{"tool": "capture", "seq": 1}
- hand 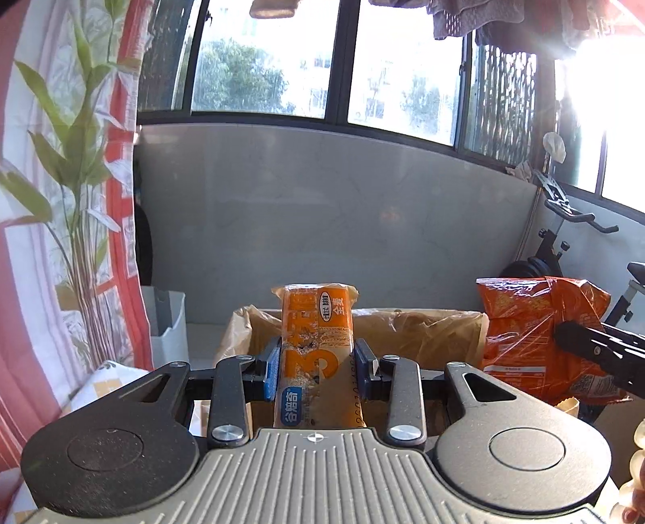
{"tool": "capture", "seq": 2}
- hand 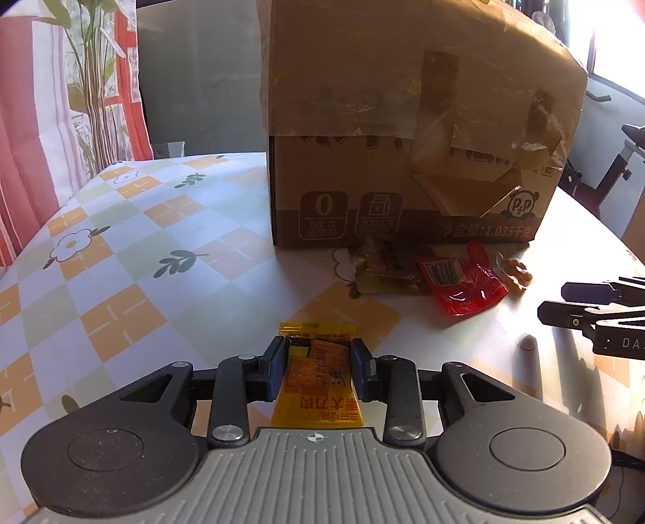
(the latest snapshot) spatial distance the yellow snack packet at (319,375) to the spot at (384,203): 14 cm.
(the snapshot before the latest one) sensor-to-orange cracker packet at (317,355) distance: 13 cm.
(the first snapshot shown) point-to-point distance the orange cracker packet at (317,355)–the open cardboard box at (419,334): 23 cm.
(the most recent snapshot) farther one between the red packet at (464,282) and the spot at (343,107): The red packet at (464,282).
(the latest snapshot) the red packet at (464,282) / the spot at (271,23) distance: 23 cm.
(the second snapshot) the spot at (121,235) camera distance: 25 cm.
